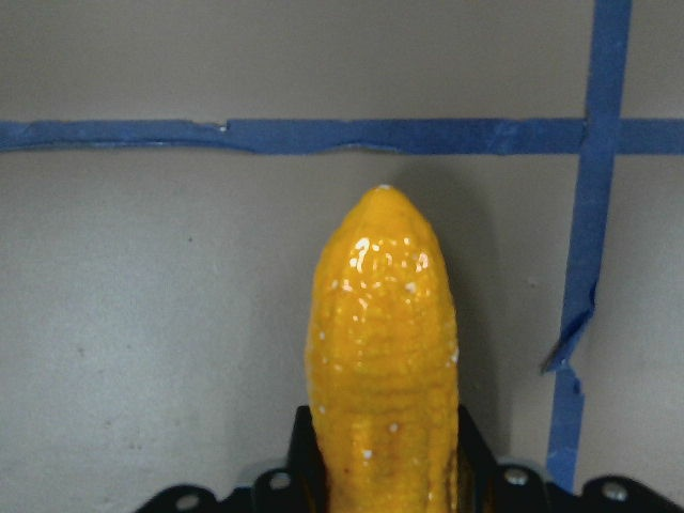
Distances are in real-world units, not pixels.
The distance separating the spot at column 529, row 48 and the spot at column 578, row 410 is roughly 0.11 m.
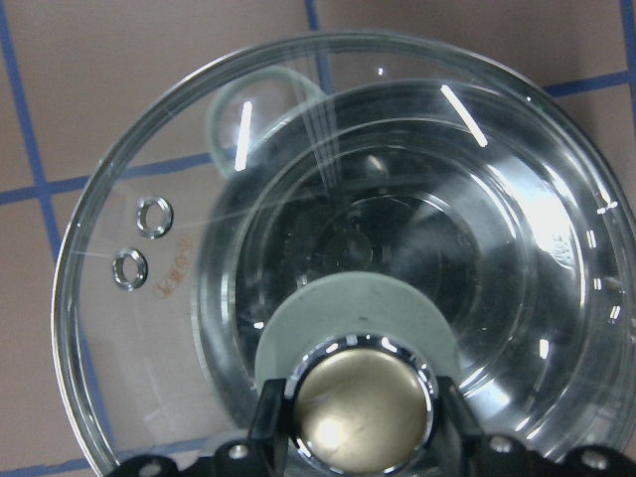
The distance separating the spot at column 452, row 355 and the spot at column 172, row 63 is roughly 0.33 m.
